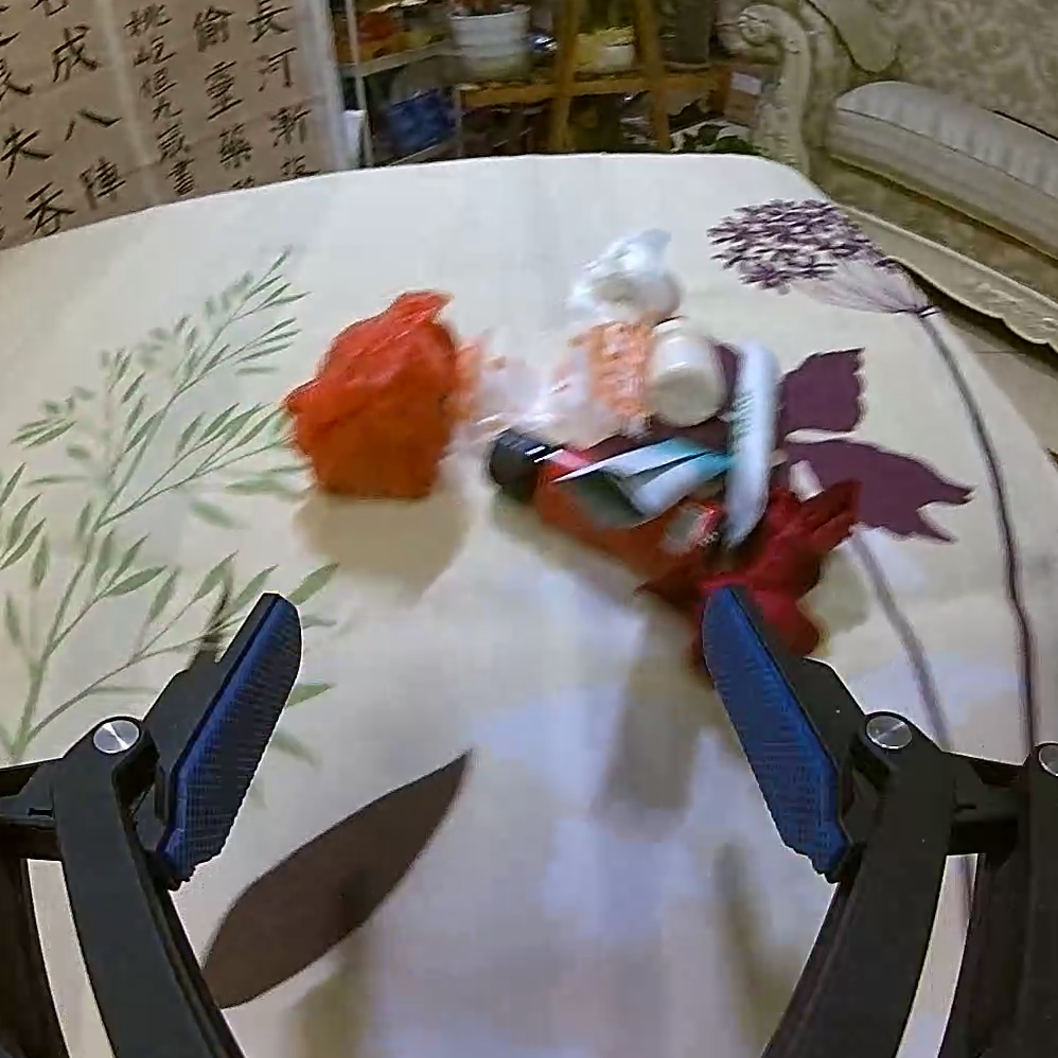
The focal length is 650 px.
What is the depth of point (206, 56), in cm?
76.3
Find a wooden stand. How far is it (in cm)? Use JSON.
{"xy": [653, 80], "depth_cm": 110.4}
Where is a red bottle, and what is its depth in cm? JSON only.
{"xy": [524, 466], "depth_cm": 18.6}
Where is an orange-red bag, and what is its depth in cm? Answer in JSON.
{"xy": [376, 415], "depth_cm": 17.7}
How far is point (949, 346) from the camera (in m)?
0.24
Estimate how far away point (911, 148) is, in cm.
113.0
